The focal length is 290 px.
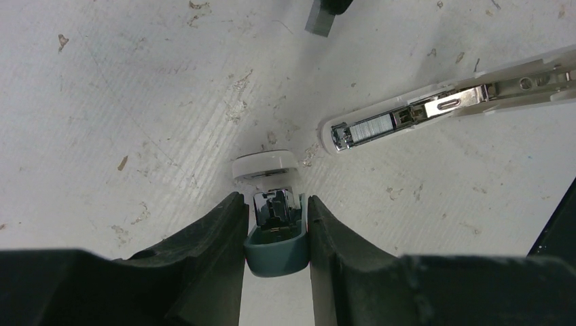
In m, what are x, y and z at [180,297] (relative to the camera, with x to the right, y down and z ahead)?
(-0.021, 0.026, 0.058)

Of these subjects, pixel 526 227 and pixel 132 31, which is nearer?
pixel 132 31

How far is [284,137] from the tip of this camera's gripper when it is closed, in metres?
0.090

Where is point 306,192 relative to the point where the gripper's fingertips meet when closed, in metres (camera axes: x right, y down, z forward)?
(0.021, 0.004, 0.088)

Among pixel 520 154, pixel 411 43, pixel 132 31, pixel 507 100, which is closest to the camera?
pixel 507 100

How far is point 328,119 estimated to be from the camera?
23.2 centimetres

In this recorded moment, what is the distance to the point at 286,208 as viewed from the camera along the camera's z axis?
137 mm

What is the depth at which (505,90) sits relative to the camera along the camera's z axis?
0.179 metres

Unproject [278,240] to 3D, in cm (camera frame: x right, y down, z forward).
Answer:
(-0.3, 3.3, 13.0)

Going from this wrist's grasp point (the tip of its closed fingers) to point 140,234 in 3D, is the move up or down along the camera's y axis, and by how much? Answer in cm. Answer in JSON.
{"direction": "down", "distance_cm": 3.6}

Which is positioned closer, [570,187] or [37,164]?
[37,164]

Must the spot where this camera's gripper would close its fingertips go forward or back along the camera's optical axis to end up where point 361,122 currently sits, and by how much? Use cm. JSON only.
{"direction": "forward", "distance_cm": 6.1}

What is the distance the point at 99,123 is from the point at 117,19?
7.5cm

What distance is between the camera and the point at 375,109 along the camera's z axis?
9.05 inches

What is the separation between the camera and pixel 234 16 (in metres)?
0.214

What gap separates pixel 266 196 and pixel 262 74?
11.8 centimetres

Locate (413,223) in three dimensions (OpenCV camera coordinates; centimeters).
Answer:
(10.9, 4.9, 25.2)

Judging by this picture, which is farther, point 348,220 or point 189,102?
point 348,220

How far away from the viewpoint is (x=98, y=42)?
0.676ft

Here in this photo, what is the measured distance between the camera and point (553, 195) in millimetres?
265

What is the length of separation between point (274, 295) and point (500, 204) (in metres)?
0.214

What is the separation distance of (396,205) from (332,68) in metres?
0.125

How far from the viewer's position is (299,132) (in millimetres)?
231

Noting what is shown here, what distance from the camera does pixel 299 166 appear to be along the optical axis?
0.234 meters

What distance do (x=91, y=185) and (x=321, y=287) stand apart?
20.3cm

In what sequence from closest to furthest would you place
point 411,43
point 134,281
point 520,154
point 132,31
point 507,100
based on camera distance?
1. point 134,281
2. point 507,100
3. point 132,31
4. point 411,43
5. point 520,154

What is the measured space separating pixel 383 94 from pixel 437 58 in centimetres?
5.3
